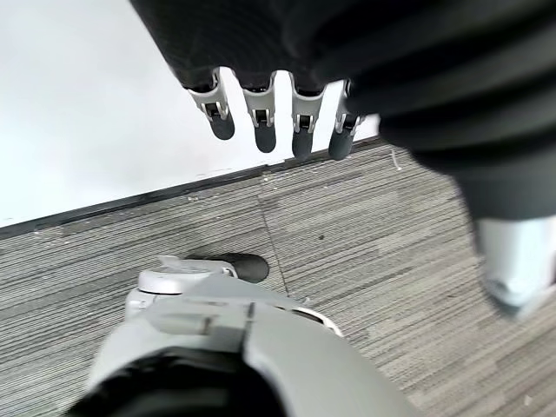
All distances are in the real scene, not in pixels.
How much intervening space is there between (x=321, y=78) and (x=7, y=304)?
0.679 m

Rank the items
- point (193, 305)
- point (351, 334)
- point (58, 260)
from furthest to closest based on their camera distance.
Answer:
1. point (351, 334)
2. point (58, 260)
3. point (193, 305)

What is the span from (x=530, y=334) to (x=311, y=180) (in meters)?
0.768

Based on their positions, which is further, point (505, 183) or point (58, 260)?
point (58, 260)

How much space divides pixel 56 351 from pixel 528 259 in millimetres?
687

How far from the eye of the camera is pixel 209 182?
0.531 metres

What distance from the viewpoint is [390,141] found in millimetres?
81

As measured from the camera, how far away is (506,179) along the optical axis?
0.204 feet

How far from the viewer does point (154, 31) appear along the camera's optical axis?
0.067 meters

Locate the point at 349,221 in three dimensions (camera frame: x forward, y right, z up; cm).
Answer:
(65.8, 16.0, 0.3)

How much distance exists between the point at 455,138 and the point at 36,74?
1.426 ft

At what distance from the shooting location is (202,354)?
10.9 cm

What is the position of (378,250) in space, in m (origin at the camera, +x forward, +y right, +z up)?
(0.670, 0.234, -0.070)

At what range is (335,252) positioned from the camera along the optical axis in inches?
25.35

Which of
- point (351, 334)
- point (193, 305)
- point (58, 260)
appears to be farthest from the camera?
point (351, 334)

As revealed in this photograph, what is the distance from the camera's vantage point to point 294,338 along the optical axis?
0.115 m

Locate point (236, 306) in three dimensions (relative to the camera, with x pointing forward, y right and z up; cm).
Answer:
(13.8, -2.4, -4.3)

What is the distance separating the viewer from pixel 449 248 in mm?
716

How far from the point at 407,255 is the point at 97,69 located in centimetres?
70.0

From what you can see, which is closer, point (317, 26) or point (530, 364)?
point (317, 26)

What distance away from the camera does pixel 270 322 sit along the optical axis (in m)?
0.124

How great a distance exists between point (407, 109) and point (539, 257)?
5.0 centimetres
